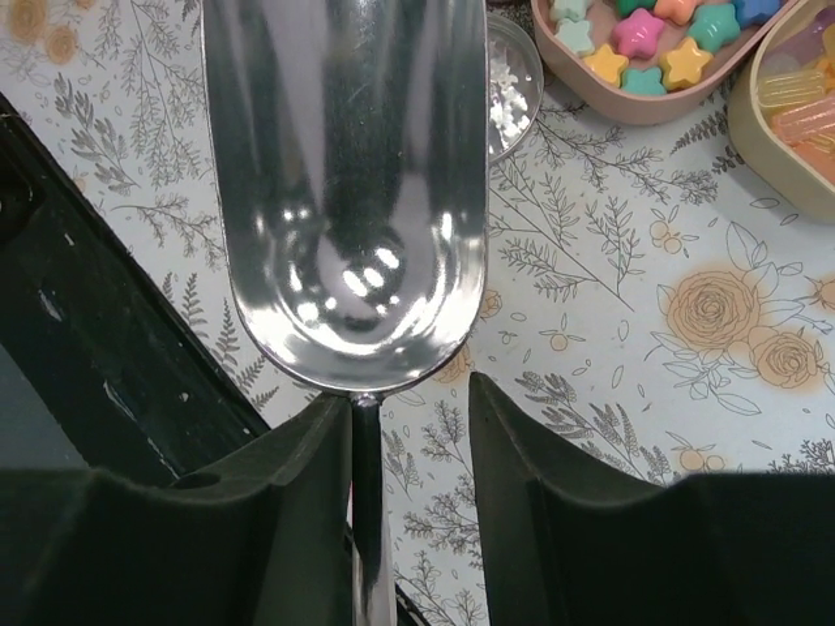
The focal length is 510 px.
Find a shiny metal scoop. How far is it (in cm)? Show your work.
Position in the image: (349, 103)
Opposite edges: (240, 313), (475, 313)
Span in the image = 475 - 240 = 235 px
Physical span ~ 5.5 cm
Distance = focal length * physical span / span in the image = 510 * 5.5 / 235 = 11.9 cm
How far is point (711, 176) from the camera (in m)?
0.26
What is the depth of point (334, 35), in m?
0.11
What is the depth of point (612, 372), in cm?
27.1
